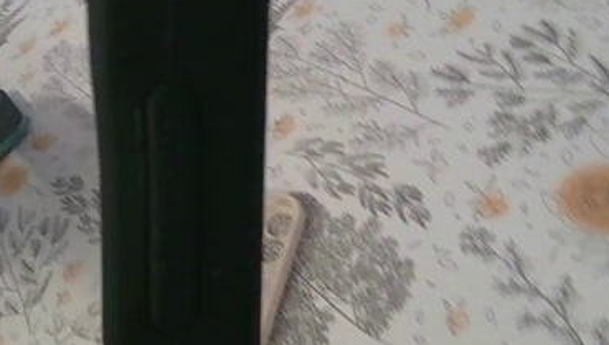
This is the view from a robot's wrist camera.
> Find the distance between pixel (x=349, y=274) and the camera. A rough figure will do. Don't use digits.
Thirty-nine centimetres
> Which one is less deep in the scene, pixel (x=401, y=326) or pixel (x=0, y=190)?
Pixel (x=401, y=326)
> Compared with pixel (x=509, y=312), is pixel (x=337, y=114) farther from the camera? Reply YES or NO.
YES
> What depth would a depth sensor at the camera report for pixel (x=561, y=43)? A rough figure will do. Don't use digits.
Forty-three centimetres
> What's the range from the camera to pixel (x=321, y=71)? A rough figure will do. Don't use digits.
Forty-eight centimetres
> Could you tell me how far apart pixel (x=349, y=274) and pixel (x=0, y=190) really are? A rough figure will do. Don't use digits.
Twenty-nine centimetres
